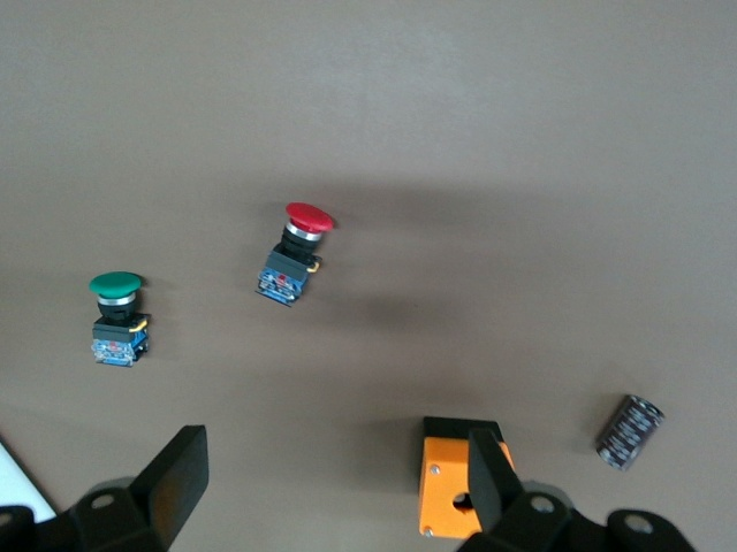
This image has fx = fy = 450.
Input: How far does the green button at [118, 316] lie from the point of view of this shot? Tell me briefly.
Output: 37.6 centimetres from the camera.
Input: Point [123, 286]: more than 20 centimetres from the lens or not? Write 1 for yes and 0 for no.
Output: 1
Input: how far away is the small black cylinder at [630, 431] from the camera in this shot
Answer in a sentence.
Output: The depth is 38.6 centimetres.
Input: Of point [197, 412] and the red button at [297, 253], is the latter farther from the camera? Write 1 for yes and 0 for no.
Output: 0
